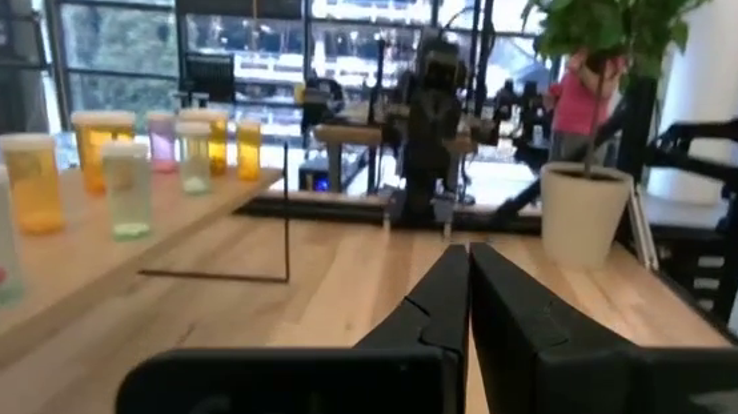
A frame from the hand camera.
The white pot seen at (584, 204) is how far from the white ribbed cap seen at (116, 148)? 526 millimeters
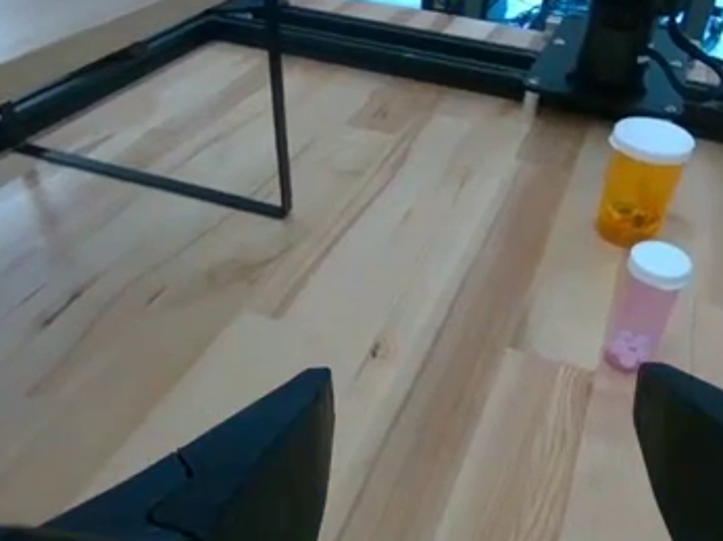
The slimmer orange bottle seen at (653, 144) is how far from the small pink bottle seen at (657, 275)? 119 millimeters
